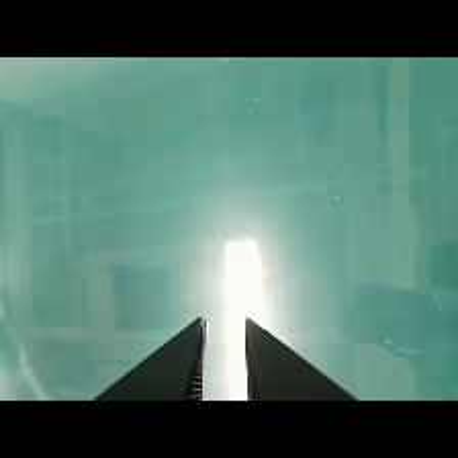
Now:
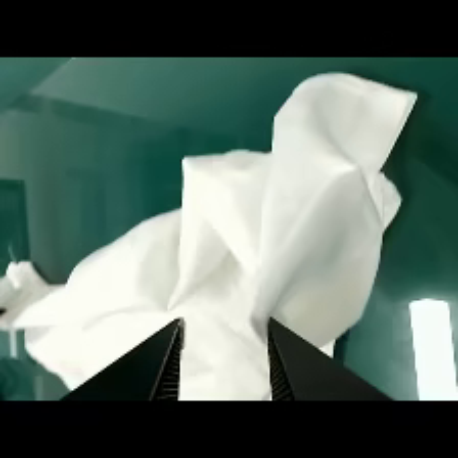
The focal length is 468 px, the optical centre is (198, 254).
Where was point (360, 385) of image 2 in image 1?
on the gripper
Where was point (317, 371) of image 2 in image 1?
on the gripper
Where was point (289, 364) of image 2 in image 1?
on the gripper
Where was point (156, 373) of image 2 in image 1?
on the gripper
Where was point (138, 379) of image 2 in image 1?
on the gripper
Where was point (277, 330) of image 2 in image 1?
on the gripper
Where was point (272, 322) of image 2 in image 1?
on the gripper
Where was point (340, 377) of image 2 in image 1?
on the gripper
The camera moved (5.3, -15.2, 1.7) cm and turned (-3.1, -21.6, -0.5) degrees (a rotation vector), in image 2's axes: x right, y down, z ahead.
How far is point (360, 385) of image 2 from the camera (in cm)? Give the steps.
Match in image 1: it moves with the camera, so can't triangulate
Estimated depth ≈ 11.2 cm
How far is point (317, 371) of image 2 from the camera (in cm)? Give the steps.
Match in image 1: it moves with the camera, so can't triangulate
Estimated depth ≈ 11.9 cm
